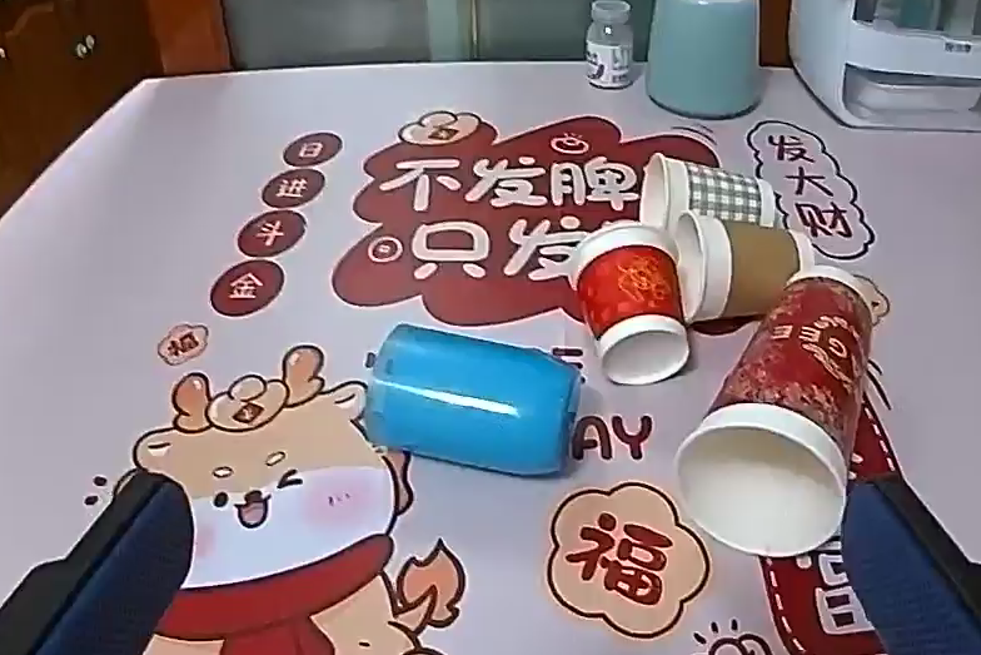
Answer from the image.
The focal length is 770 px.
Would choosing the blue cup @ (461,400) be an error if the request was for whichever of the blue cup @ (461,400) and the tall red patterned paper cup @ (760,474) is further left in the image?
no
Pushing it toward the image centre, which direction does the cloth @ (273,649) go: left or right?
right
If the arm on the image's left takes whichever of the two is further left, which does it take, the blue cup @ (461,400) or the tall red patterned paper cup @ (760,474)?
the blue cup
